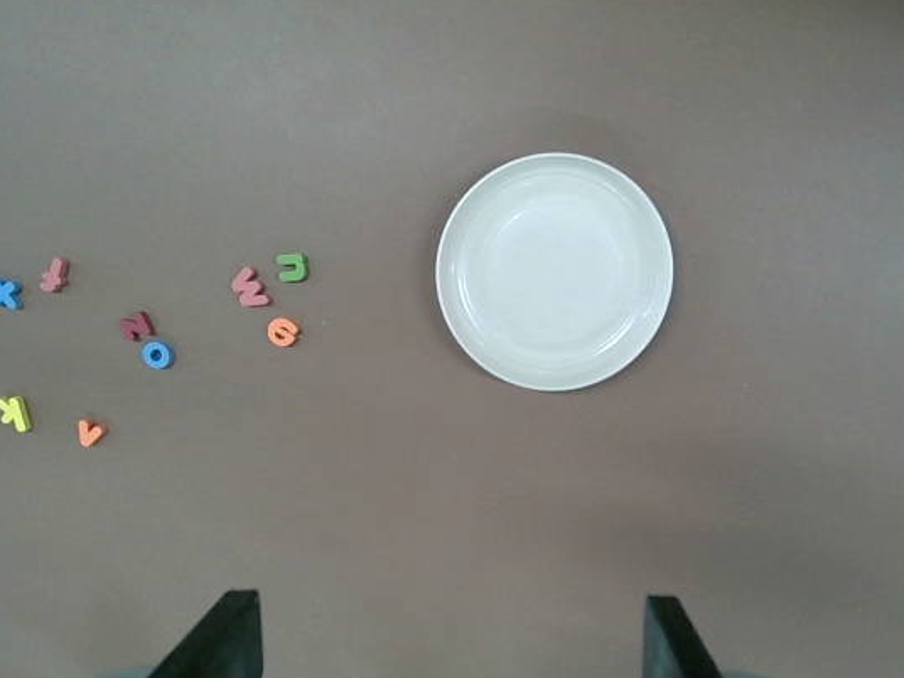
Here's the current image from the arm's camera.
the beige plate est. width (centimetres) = 20.0
